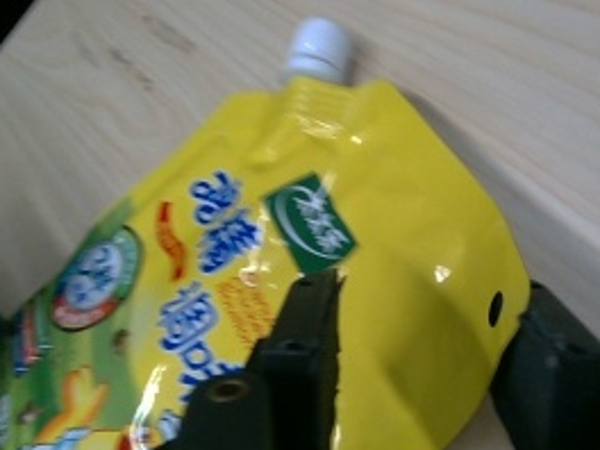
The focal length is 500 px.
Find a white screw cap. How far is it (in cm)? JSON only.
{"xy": [321, 51], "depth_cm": 16.4}
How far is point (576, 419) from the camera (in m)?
0.071
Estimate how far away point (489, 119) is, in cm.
14.7
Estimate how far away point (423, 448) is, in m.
0.111
